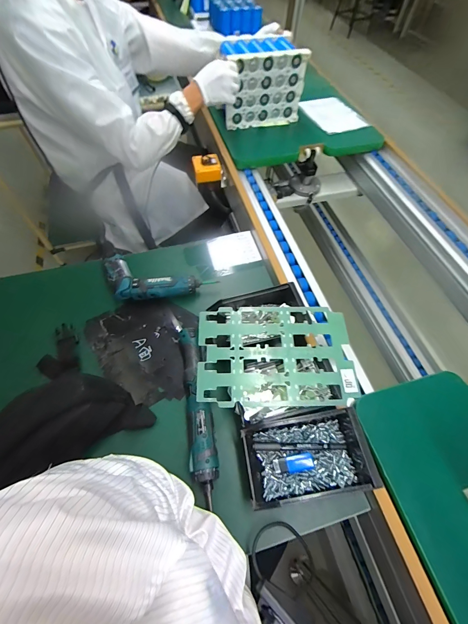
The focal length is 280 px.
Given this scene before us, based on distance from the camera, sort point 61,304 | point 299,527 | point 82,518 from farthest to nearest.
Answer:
1. point 61,304
2. point 299,527
3. point 82,518

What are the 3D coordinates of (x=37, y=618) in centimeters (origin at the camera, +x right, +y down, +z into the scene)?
(-10.3, 16.1, 14.7)

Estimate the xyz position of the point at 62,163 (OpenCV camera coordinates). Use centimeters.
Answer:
(-53.2, -46.1, 86.5)

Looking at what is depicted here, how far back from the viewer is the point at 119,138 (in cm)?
66.7

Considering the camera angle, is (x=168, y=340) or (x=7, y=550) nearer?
(x=7, y=550)

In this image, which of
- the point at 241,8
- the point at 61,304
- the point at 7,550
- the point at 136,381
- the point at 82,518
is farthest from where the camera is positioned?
the point at 241,8

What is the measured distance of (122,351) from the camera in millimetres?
544

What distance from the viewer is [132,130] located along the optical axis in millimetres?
671

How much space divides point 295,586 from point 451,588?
2.575 ft

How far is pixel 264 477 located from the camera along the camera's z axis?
403mm

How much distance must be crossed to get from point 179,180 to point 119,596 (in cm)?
92.5

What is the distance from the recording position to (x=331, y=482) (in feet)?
1.31

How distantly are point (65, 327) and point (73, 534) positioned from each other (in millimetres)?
467

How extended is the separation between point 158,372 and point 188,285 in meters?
0.18

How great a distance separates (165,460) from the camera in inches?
18.18

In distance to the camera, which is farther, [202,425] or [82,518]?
[202,425]

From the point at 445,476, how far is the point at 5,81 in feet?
3.67

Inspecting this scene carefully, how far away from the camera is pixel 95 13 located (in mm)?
692

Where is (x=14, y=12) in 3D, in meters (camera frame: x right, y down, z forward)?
(-0.417, -0.569, 0.531)

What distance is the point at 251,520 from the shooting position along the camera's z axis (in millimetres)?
408

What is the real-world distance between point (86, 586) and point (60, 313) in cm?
66.9

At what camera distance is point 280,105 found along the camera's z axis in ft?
2.85

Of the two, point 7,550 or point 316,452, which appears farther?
point 316,452
